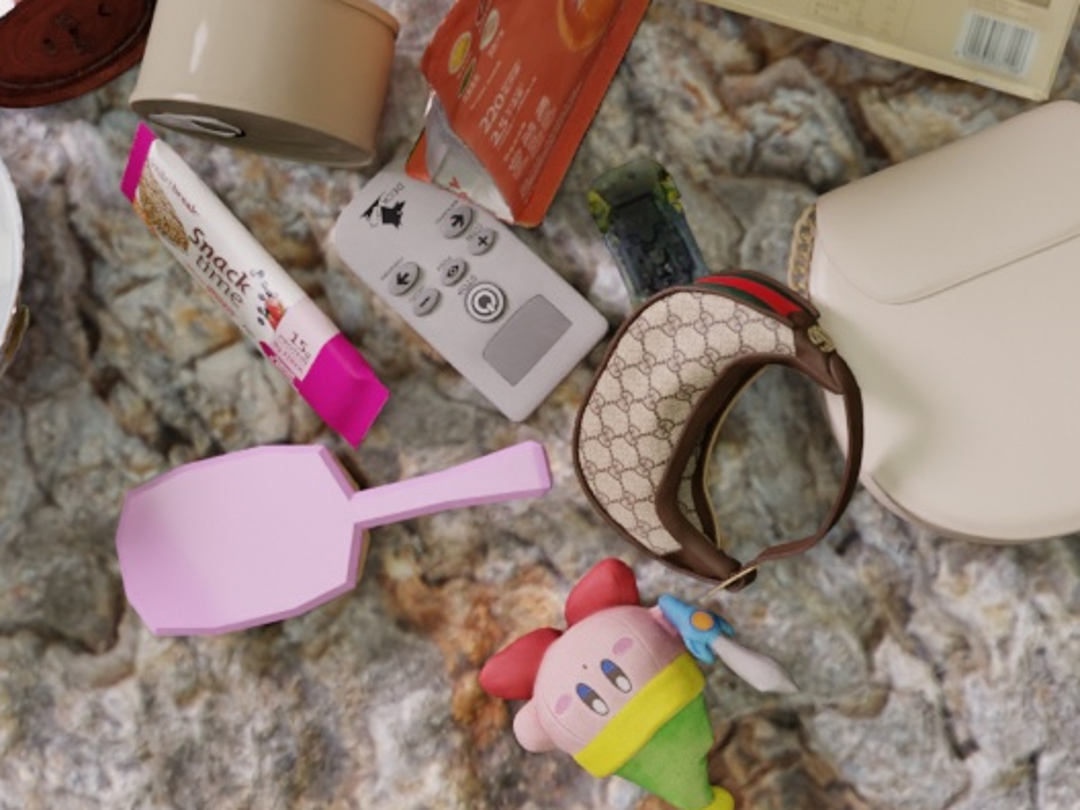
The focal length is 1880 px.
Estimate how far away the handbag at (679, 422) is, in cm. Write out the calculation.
Edge pixels: (721, 273), (721, 590)
Physical size ≈ 15.9 cm
Size in the image = 590 - 273 = 317 px
Distance from the camera = focal length · physical size / size in the image = 1880 · 15.9 / 317 = 94.3 cm
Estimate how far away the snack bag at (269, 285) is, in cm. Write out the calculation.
Edge pixels: (130, 153), (375, 422)
Physical size ≈ 19.3 cm
Size in the image = √((375 - 130)² + (422 - 153)²) = 364 px
Distance from the camera = focal length · physical size / size in the image = 1880 · 19.3 / 364 = 99.7 cm
